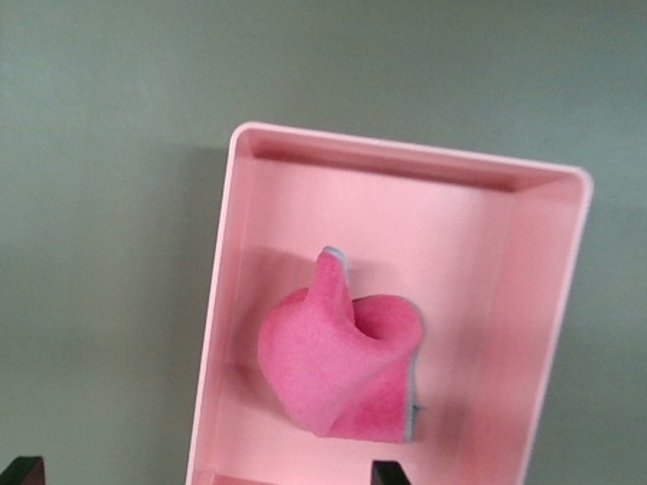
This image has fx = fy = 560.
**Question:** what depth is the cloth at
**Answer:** Estimated at 0.427 m.

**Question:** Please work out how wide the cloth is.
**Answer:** I'd estimate 0.132 m.

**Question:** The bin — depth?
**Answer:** Somewhere near 0.410 m.

